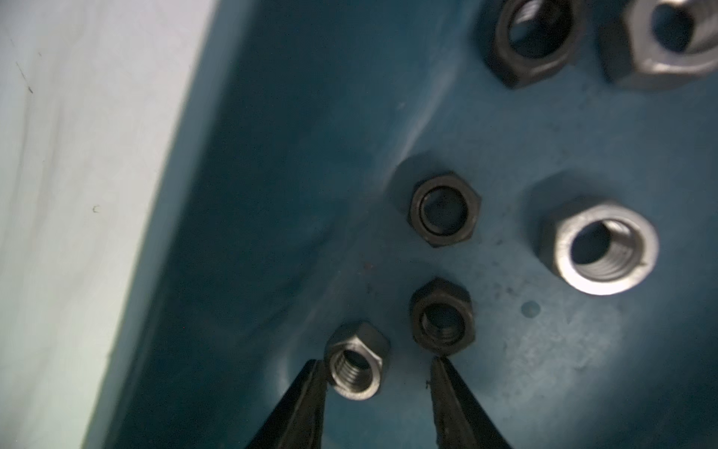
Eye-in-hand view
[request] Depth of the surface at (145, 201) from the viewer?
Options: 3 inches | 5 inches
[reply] 5 inches
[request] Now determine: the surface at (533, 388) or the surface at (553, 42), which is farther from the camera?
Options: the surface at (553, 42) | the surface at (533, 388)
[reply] the surface at (533, 388)
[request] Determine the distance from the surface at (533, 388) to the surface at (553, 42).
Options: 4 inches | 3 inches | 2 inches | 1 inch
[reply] 4 inches
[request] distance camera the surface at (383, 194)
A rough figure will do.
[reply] 3 inches
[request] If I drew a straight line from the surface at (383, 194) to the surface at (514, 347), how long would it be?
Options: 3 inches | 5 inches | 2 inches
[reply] 3 inches
